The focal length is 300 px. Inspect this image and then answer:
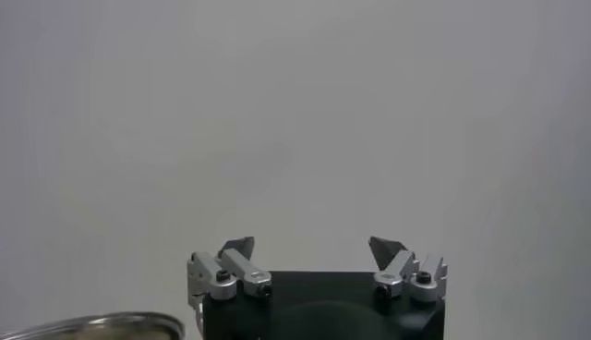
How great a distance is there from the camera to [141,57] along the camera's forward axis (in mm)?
677

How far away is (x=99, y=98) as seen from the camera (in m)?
0.70

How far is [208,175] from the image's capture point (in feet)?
2.05

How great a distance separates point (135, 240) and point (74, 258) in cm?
15.9

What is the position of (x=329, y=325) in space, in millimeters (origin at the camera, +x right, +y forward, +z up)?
(12, 124, -64)

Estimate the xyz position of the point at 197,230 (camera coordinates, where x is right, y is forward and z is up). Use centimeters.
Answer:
(-20.8, 61.6, -12.0)

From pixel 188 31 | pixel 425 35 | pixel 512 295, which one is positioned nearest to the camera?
pixel 512 295

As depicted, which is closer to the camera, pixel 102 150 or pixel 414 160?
pixel 414 160

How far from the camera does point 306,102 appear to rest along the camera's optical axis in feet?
1.97

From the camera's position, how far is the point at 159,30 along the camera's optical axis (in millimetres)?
674

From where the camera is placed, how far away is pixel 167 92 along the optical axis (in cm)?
66.2

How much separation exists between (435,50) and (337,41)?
18.6cm

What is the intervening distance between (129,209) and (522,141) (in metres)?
0.78

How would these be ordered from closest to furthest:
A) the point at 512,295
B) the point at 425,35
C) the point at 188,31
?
the point at 512,295 < the point at 425,35 < the point at 188,31

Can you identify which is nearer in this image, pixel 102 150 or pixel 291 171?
pixel 291 171

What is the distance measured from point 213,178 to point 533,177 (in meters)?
0.59

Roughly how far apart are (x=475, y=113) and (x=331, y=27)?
1.046 ft

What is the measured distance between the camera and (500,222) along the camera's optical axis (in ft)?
1.70

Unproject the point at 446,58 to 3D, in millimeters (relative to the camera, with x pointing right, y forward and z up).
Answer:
(275, 560, 210)

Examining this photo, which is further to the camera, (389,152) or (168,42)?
(168,42)

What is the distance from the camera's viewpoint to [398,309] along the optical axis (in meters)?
0.14

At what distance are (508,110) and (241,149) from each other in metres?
0.50

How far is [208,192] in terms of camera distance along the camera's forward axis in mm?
620
